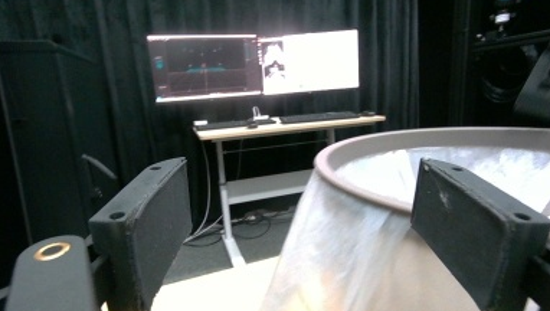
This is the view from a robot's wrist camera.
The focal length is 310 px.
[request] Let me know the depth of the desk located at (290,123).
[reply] 1.689 m
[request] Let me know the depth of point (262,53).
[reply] 1.842 m
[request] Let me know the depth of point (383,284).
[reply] 0.132 m
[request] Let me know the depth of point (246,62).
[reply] 1.819 m
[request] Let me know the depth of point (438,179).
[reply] 0.088 m
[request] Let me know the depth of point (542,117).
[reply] 0.224 m
